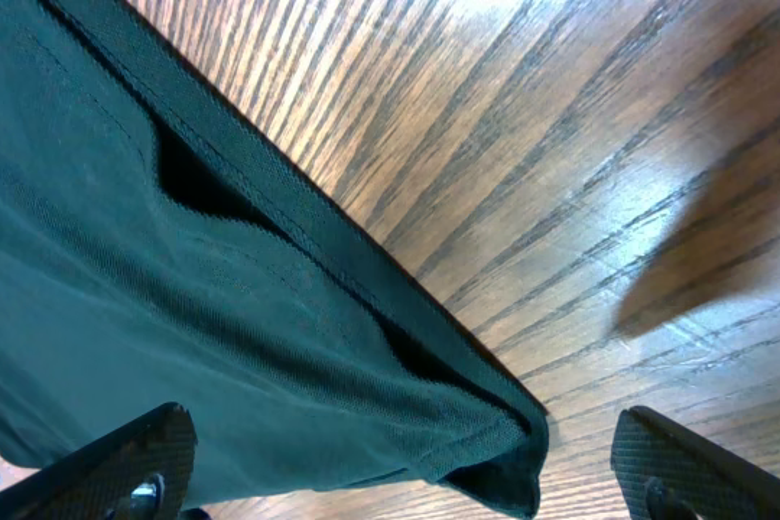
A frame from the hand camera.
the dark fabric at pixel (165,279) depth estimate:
16.1 centimetres.
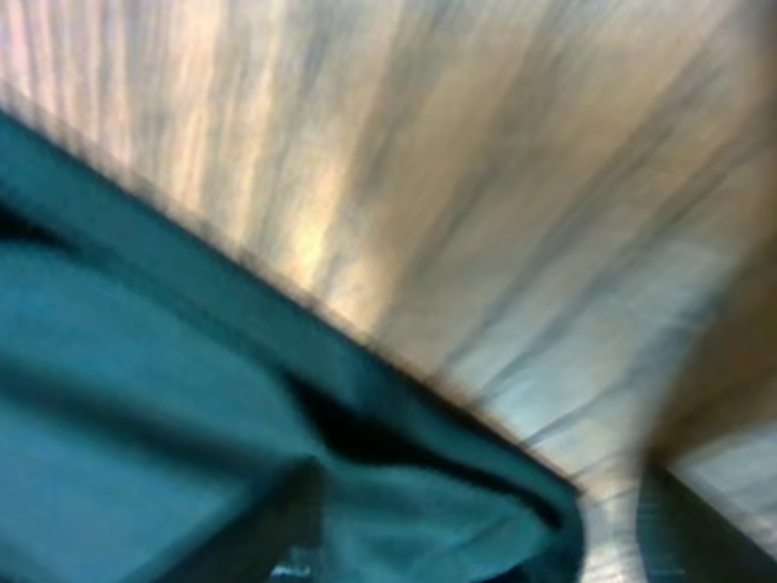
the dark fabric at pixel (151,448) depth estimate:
15.2 centimetres.
